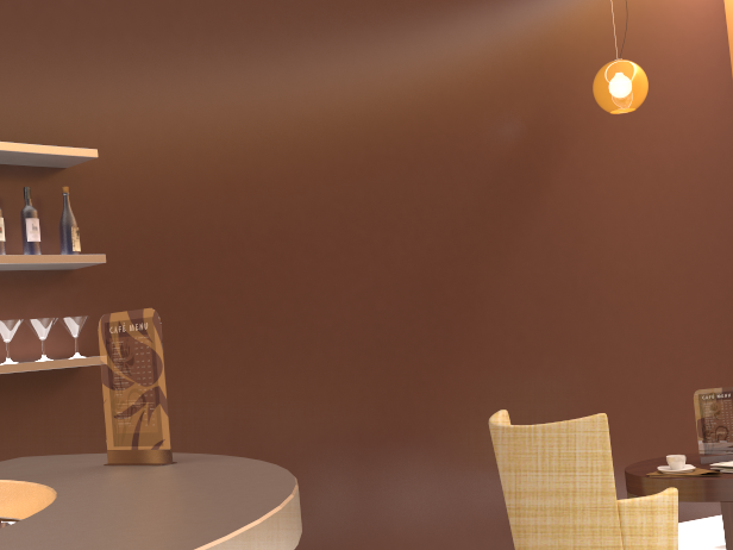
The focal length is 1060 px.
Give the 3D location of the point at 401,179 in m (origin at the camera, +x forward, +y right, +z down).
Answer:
(5.77, 0.19, -0.52)

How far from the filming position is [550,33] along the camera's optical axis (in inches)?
249

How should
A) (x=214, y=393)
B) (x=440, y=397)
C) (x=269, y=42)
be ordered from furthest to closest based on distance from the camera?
(x=440, y=397)
(x=269, y=42)
(x=214, y=393)

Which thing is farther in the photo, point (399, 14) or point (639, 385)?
point (639, 385)

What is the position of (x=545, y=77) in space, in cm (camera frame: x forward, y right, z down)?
(629, 107, -117)

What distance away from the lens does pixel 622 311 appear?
636cm

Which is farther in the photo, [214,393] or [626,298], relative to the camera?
[626,298]

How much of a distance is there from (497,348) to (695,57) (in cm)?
239

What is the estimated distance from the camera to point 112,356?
9.52 ft

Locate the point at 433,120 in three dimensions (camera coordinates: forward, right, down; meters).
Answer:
(5.91, 0.38, -0.86)

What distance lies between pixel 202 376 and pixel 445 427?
1.48 meters

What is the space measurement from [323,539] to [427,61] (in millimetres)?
2667

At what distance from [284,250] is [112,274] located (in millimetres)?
956

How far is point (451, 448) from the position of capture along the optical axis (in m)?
5.76

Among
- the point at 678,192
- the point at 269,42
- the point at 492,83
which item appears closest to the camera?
the point at 269,42

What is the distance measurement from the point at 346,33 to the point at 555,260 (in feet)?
5.87

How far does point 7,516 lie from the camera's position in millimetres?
2734

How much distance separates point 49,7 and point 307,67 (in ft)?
4.59

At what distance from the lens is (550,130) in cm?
627

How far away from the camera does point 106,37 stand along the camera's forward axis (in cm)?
483

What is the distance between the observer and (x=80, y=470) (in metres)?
2.81

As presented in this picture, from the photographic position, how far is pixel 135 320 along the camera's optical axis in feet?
9.34

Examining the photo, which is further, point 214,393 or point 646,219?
point 646,219
